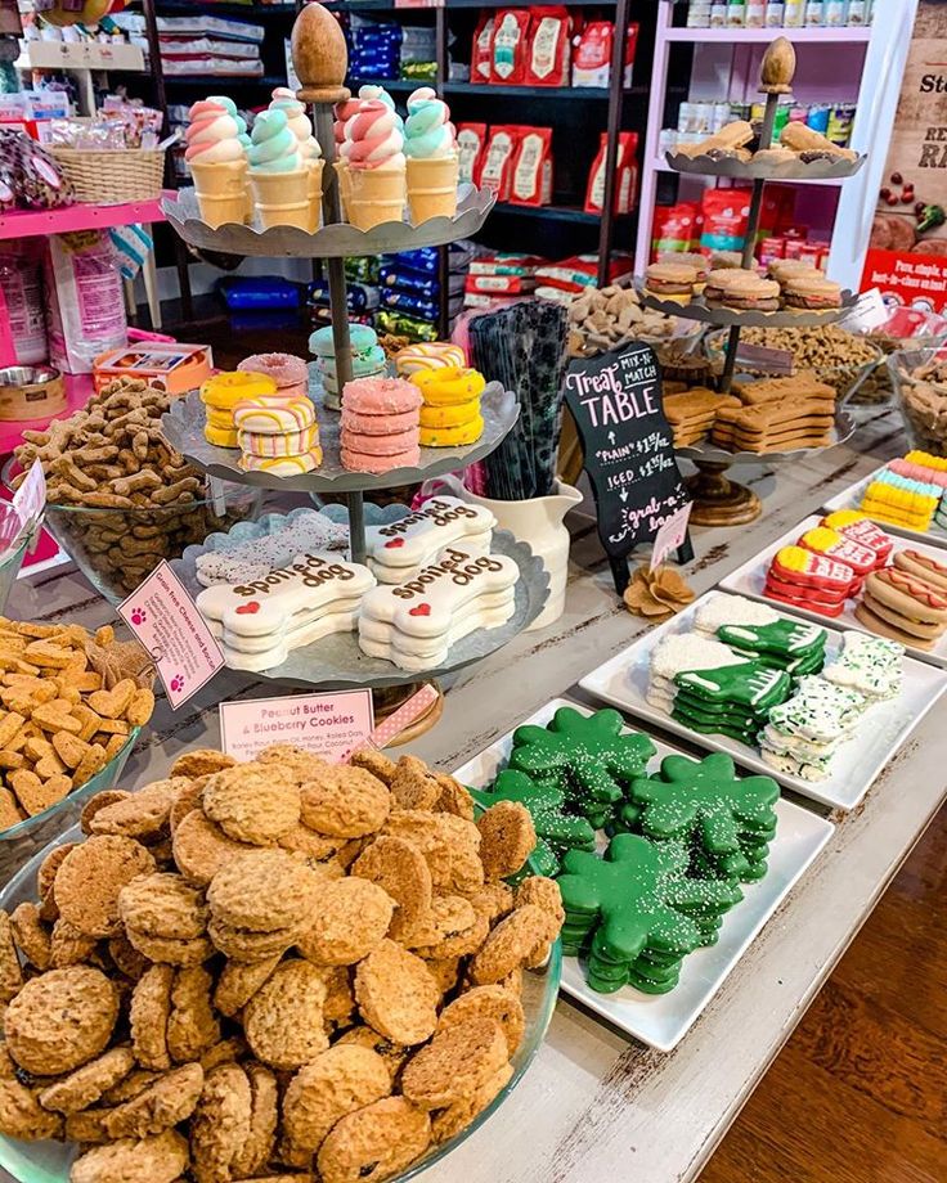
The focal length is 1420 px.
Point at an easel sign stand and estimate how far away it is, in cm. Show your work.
Pixel: (627, 451)
Edges: (611, 351), (622, 593)
Size in pixels = √((622 − 611)² + (593 − 351)²) = 242 px
True size ≈ 30.6 cm
Distance = focal length × true size / size in pixels = 1420 × 30.6 / 242 = 179.6 cm
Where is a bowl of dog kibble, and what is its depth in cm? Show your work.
Pixel: (125, 489)
Edges: (25, 432), (197, 543)
Size in pixels = √((197 − 25)² + (543 − 432)²) = 205 px
True size ≈ 23.1 cm
Distance = focal length × true size / size in pixels = 1420 × 23.1 / 205 = 160.0 cm
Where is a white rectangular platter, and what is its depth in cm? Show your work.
Pixel: (699, 963)
Edges: (501, 737), (735, 963)
Size in pixels = √((735 − 501)² + (963 − 737)²) = 325 px
True size ≈ 28.8 cm
Distance = focal length × true size / size in pixels = 1420 × 28.8 / 325 = 125.8 cm
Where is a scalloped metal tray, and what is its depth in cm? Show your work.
Pixel: (344, 646)
Edges: (192, 594), (542, 610)
Size in pixels = √((542 − 192)² + (610 − 594)²) = 350 px
True size ≈ 35.5 cm
Distance = focal length × true size / size in pixels = 1420 × 35.5 / 350 = 144.0 cm
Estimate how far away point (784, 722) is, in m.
1.414
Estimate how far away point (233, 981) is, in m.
1.015
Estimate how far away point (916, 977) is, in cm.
181.3
